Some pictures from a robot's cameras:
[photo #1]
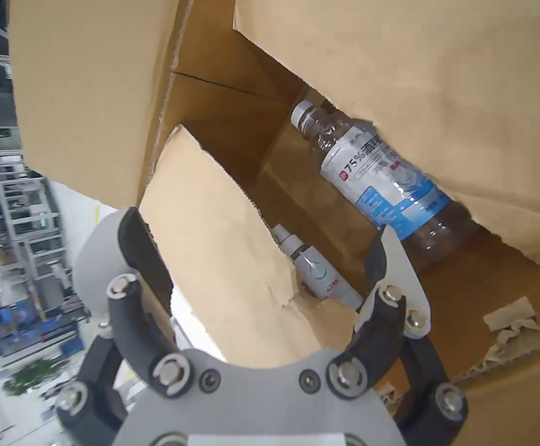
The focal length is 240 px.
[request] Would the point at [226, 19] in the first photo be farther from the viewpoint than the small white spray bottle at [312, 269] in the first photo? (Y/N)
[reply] N
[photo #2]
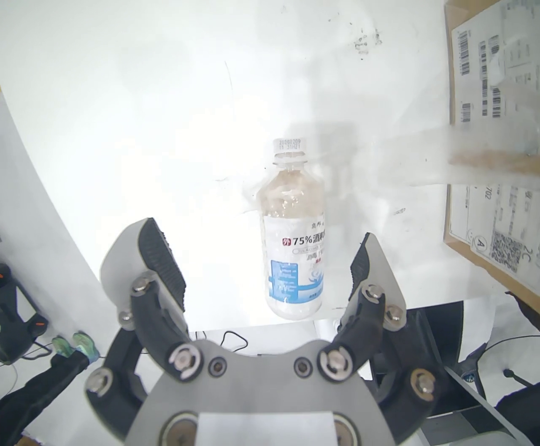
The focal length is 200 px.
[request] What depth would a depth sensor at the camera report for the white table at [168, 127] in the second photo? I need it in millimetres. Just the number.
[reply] 213
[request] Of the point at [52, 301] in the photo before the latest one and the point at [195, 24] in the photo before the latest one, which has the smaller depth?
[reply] point at [195, 24] in the photo before the latest one
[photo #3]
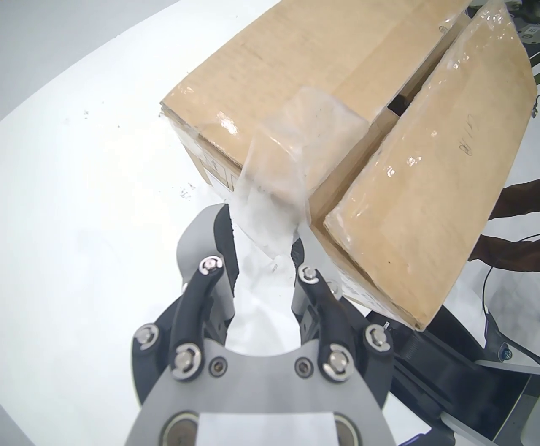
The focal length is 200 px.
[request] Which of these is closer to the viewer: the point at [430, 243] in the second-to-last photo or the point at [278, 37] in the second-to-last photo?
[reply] point at [278, 37] in the second-to-last photo
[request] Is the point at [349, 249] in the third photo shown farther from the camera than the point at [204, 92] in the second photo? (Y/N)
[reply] N
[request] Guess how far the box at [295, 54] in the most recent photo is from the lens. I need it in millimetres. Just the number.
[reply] 143
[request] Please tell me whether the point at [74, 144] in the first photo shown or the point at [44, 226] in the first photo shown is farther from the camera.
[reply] point at [44, 226] in the first photo shown
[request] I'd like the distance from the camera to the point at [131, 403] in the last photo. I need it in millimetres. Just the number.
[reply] 253
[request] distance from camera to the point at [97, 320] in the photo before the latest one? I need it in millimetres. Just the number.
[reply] 1224
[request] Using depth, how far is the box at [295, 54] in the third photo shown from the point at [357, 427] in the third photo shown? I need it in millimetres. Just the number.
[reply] 203
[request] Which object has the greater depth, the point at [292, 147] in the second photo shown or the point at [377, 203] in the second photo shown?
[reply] point at [377, 203] in the second photo shown
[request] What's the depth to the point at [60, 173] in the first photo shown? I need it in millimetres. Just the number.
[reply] 213
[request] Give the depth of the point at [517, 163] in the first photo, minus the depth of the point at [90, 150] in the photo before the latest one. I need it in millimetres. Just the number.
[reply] -149
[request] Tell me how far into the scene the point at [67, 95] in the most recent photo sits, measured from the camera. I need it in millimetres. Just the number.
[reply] 282
